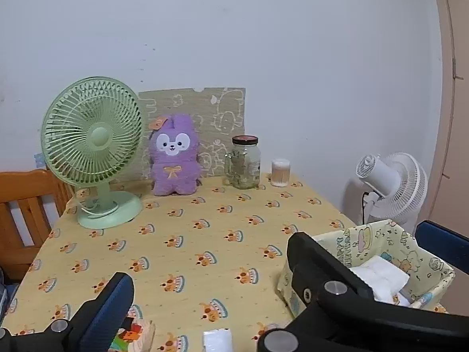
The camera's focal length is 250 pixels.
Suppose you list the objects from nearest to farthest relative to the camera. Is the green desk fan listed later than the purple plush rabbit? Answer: no
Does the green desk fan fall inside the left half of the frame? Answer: yes
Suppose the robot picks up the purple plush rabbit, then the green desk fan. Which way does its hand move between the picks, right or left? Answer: left
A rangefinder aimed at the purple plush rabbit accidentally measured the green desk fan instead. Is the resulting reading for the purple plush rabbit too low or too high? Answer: too low
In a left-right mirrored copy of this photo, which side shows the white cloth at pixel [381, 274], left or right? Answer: left
